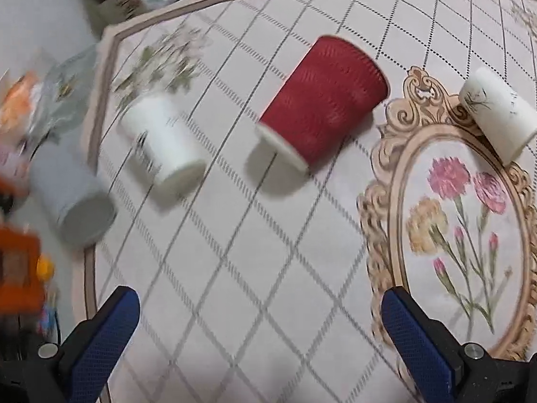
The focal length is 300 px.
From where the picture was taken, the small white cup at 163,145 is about 0.255m away.
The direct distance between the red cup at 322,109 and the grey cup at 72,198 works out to 0.245m.
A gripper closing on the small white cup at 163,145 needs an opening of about 0.059m.
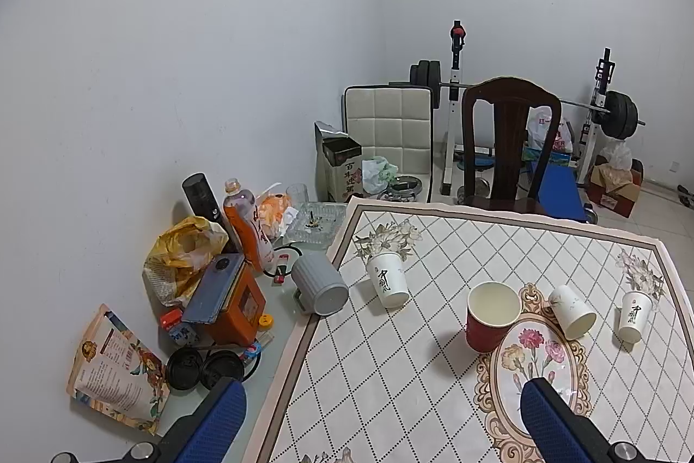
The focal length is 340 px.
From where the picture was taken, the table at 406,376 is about 0.533m away.
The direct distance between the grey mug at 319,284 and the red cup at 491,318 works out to 0.294m.
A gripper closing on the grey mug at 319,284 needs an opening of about 0.083m.
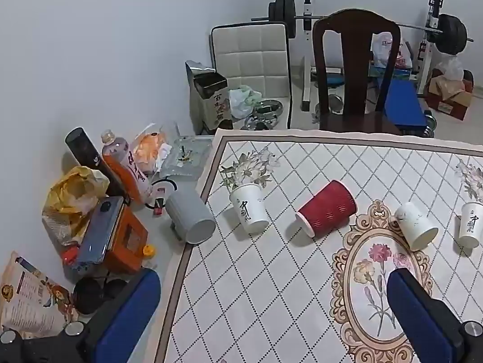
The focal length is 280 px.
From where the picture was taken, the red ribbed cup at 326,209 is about 0.528m away.
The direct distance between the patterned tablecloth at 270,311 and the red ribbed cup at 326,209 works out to 0.222m.
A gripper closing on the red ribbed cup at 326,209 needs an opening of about 0.116m.
